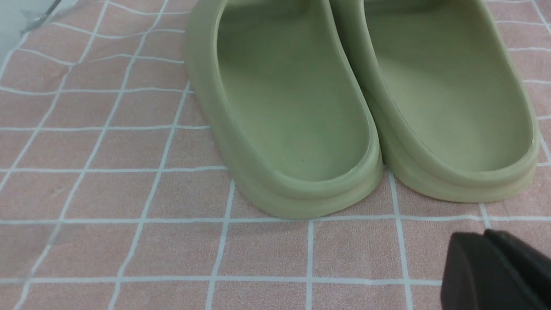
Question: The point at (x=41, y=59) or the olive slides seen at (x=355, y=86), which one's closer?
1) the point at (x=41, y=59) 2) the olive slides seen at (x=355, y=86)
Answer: 2) the olive slides seen at (x=355, y=86)

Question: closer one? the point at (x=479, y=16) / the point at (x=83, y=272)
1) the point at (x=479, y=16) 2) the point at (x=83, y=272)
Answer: 2) the point at (x=83, y=272)

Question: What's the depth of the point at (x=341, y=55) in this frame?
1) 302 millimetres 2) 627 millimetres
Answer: 1) 302 millimetres

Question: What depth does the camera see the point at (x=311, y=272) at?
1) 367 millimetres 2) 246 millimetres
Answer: 2) 246 millimetres

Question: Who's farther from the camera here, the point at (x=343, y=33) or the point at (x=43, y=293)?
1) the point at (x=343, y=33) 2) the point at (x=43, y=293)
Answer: 1) the point at (x=343, y=33)

